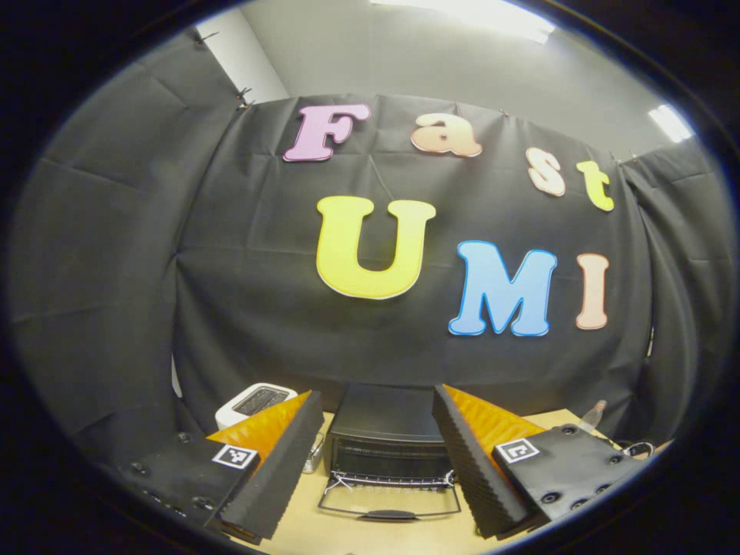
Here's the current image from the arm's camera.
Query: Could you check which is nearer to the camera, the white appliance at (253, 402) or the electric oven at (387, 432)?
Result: electric oven
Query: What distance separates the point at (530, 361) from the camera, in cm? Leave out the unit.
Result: 63.4
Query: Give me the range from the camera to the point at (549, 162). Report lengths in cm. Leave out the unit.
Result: 65.0
